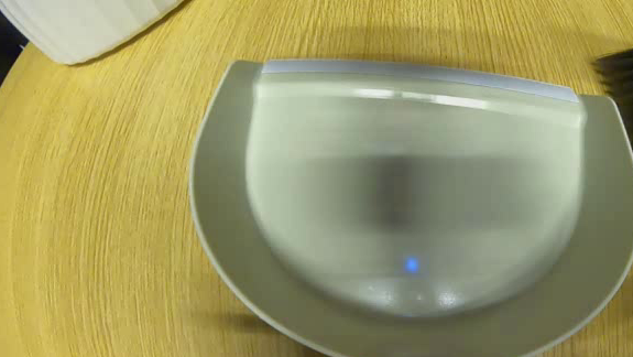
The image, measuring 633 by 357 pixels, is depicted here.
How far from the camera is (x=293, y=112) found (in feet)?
0.549

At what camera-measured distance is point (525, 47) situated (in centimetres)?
14.8

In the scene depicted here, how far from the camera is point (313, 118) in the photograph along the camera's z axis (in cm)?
16.4

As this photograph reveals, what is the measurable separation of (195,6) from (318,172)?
0.500 feet

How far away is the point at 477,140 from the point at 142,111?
0.170m

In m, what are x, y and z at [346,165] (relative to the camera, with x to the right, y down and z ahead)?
(0.013, -0.006, 0.156)

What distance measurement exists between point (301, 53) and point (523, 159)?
0.402 ft

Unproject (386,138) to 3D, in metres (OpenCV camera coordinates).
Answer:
(0.031, -0.021, 0.155)

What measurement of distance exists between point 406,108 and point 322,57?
0.051 meters

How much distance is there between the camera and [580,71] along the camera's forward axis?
140 millimetres

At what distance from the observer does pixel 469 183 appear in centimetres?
14.3

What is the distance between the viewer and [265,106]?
17.2 cm

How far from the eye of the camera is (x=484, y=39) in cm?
15.3

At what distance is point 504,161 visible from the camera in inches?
5.59
